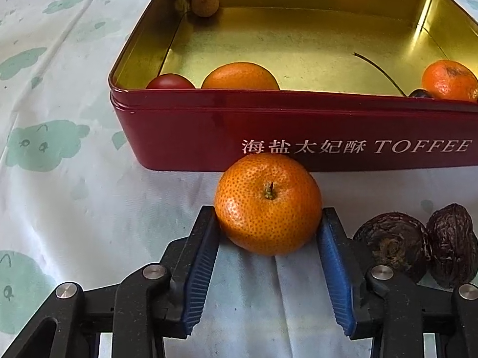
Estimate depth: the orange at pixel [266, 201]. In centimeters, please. 10.5 cm
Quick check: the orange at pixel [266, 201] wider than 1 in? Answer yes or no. yes
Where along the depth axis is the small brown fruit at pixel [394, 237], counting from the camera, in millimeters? 104 mm
